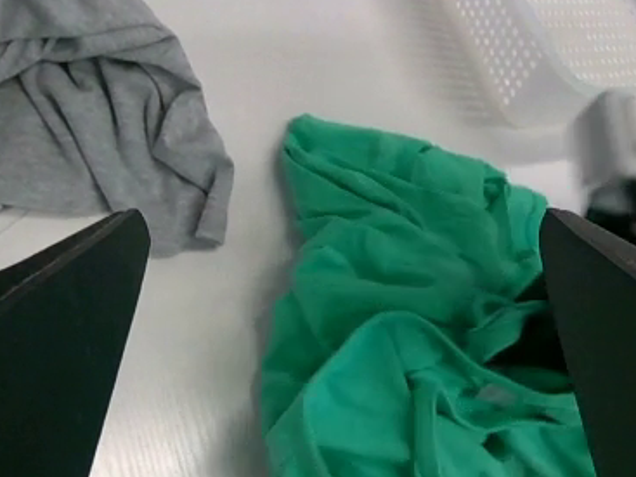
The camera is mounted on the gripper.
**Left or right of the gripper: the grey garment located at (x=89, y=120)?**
Left

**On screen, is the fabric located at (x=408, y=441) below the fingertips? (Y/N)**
Y

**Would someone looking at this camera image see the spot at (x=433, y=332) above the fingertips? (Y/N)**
N

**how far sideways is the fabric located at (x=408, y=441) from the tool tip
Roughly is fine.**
Right by 3cm

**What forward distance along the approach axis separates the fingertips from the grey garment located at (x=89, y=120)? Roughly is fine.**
18cm

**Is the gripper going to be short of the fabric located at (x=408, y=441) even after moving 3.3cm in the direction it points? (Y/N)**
N

